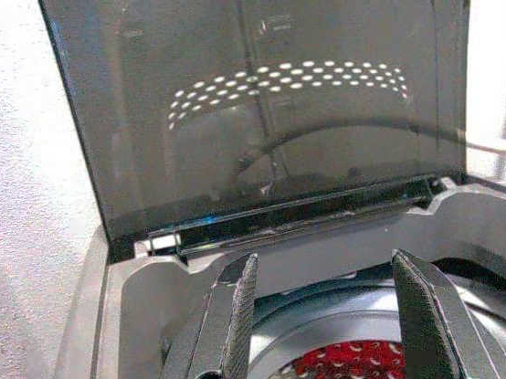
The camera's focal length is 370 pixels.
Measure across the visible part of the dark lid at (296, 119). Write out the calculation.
Physical size ≈ 43.0 cm
Edge pixels: (76, 119), (464, 119)
Apparent size = 464 − 76 = 388 px
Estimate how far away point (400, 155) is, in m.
0.45
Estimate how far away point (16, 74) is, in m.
0.43
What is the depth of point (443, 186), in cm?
45.3
